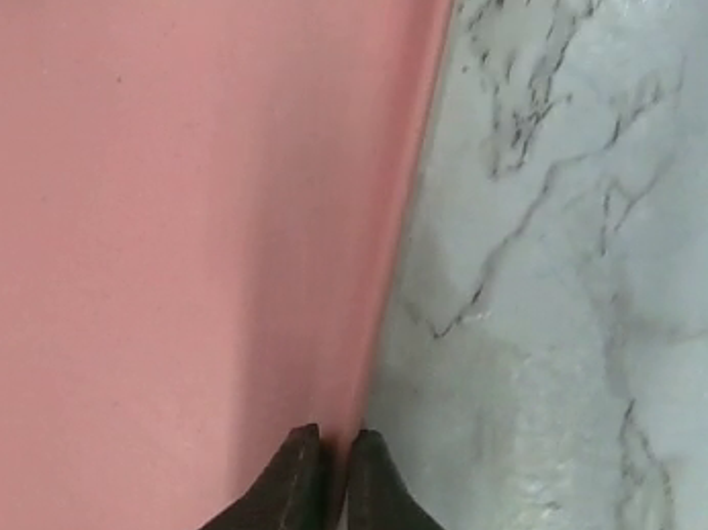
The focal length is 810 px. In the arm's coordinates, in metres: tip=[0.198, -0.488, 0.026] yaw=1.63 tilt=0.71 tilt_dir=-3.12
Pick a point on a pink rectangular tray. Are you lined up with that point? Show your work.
Pink rectangular tray: at (66, 162)
Going straight down, the gripper lands at: (339, 439)
Gap right in the picture ≈ -0.048 m
Gap up in the picture ≈ 0.052 m
Picture right, in the arm's axes = (cos(yaw), sin(yaw)) = (cos(1.63), sin(1.63)) = (-0.059, 0.998)
Picture up, in the arm's axes = (-sin(yaw), cos(yaw)) = (-0.998, -0.059)
Move = gap right × picture right + gap up × picture up = -0.048 × (-0.059, 0.998) + 0.052 × (-0.998, -0.059) = (-0.049, -0.051) m
Goal = tip + move = (0.198, -0.488) + (-0.049, -0.051) = (0.149, -0.539) m
Length of the move = √((-0.049)² + (-0.051)²) = 0.071 m
Lined up (within 0.02 m)? 0.071 ≥ 0.02, so no
